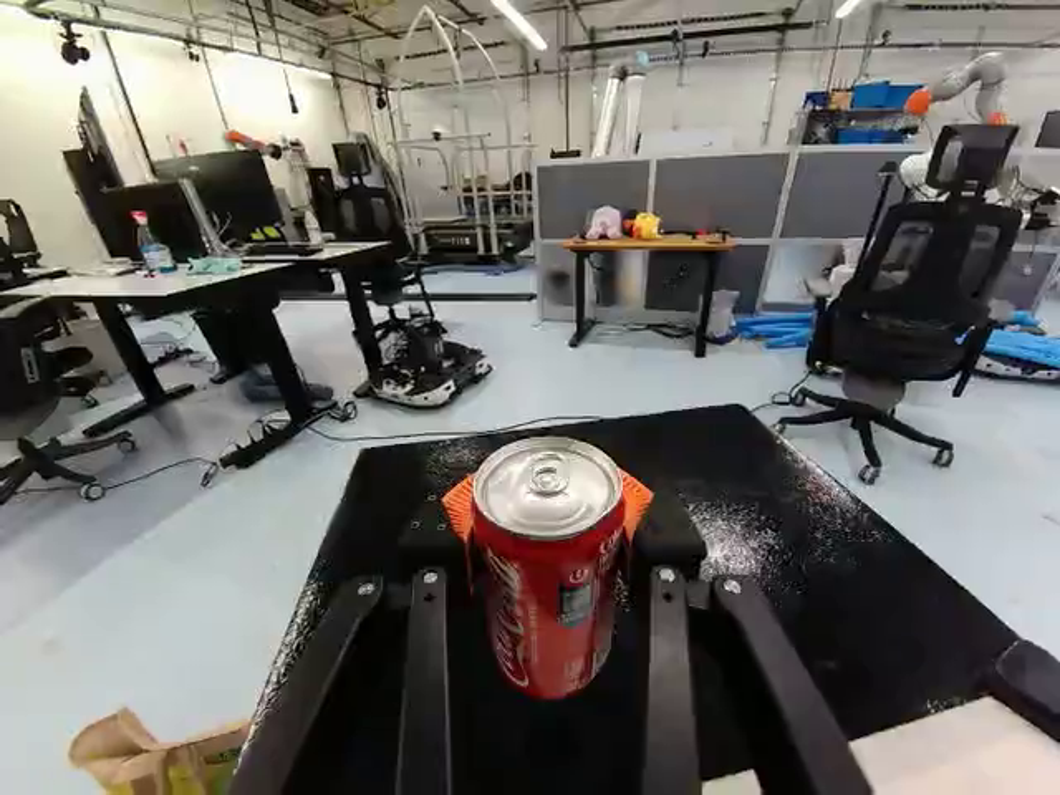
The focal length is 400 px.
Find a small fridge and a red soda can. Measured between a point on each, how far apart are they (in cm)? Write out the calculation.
Small fridge: at (812, 555), depth ≈ 30.3 cm
Red soda can: at (550, 580), depth ≈ 13.6 cm
Offset across the image ≈ 20.8 cm
Depth offset = 30.3 - 13.6 = 16.7 cm
Distance = √(offset across the image² + depth offset²) = √(20.8² + 16.7²) = 26.7 cm
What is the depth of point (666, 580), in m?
0.123
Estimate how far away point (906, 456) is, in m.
1.671
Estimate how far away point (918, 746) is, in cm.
19.6
